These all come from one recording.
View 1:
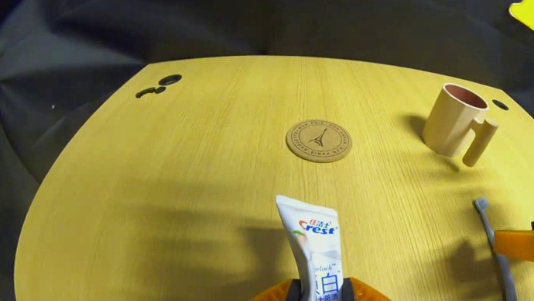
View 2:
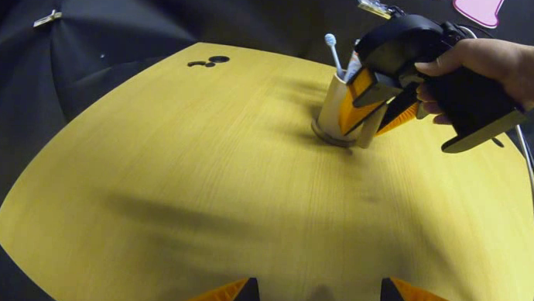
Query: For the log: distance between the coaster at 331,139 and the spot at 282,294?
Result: 9.9 inches.
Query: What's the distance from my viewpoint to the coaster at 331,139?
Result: 14.1 inches.
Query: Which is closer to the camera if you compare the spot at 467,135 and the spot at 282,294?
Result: The spot at 467,135.
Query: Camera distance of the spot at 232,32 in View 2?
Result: 24.0 inches.
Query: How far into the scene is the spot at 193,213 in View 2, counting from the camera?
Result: 9.4 inches.
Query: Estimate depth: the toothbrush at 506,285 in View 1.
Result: 5.0 inches.
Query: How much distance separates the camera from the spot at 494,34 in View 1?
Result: 14.1 inches.
